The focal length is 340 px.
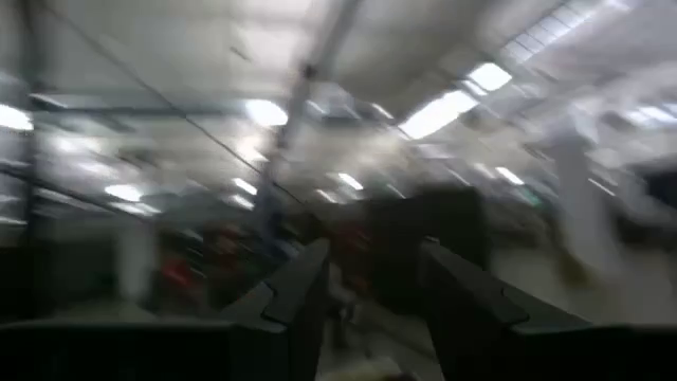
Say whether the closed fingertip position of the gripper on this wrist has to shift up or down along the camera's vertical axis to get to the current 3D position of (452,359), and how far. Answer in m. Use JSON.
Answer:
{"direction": "down", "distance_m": 0.021}

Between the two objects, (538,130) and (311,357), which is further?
(538,130)

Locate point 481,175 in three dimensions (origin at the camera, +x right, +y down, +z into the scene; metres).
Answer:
(1.454, -0.178, 3.535)

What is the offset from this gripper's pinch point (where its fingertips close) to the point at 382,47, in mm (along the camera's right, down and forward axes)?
(284, -1021, 2271)

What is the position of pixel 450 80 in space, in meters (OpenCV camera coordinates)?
(0.860, -0.870, 2.691)

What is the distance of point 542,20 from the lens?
2.24m

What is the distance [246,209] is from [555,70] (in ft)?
9.91

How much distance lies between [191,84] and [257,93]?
1.580ft

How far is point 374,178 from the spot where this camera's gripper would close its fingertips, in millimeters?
3647

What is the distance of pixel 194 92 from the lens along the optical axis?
8.701ft

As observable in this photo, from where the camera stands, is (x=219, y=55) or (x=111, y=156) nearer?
(x=219, y=55)

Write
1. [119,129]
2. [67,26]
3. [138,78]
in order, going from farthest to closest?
1. [119,129]
2. [138,78]
3. [67,26]

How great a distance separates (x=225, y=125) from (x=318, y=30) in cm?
121.3

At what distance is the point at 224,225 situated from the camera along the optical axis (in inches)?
138.52

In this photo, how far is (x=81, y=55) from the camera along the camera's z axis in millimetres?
2277

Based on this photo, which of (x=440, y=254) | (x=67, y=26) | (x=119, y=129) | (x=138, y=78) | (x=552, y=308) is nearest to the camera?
(x=552, y=308)

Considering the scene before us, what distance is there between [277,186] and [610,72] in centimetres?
308.5

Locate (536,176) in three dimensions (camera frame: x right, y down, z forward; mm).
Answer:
(1989, -165, 3474)

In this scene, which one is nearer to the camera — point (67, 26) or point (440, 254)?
point (440, 254)

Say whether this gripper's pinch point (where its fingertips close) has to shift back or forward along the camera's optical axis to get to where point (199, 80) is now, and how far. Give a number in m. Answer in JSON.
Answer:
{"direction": "forward", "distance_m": 2.444}

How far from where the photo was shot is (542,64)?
2504mm

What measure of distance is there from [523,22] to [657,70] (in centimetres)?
122.6

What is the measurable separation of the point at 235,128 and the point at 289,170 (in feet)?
2.47

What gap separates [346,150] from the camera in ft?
11.00

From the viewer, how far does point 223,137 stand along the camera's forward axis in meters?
3.10

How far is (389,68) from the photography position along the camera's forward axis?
8.359 feet

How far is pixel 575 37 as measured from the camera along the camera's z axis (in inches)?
91.29
